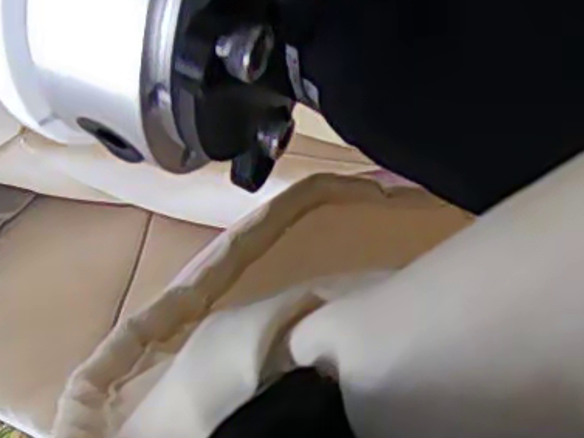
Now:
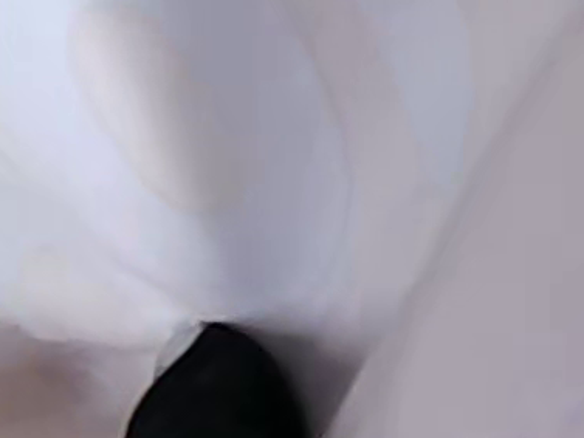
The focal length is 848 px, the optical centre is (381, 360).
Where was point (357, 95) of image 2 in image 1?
out of view
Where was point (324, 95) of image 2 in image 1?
out of view
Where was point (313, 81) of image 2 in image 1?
out of view
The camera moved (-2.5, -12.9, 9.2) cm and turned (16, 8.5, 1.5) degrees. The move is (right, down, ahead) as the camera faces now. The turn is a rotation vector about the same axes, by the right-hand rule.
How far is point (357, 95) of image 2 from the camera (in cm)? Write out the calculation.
Match in image 1: out of view, so can't triangulate
Estimated depth ≈ 10.8 cm
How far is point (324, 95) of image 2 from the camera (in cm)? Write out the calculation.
Match in image 1: out of view, so can't triangulate
Estimated depth ≈ 10.9 cm
